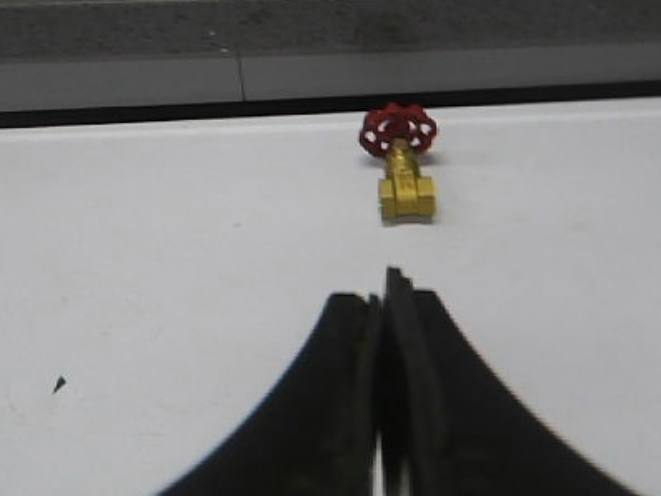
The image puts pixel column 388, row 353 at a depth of five inches.
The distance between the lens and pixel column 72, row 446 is sixteen inches.
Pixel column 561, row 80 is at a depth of twenty-three inches.
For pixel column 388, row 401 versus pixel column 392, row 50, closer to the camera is pixel column 388, row 401.
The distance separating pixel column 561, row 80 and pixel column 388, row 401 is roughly twenty-one inches.
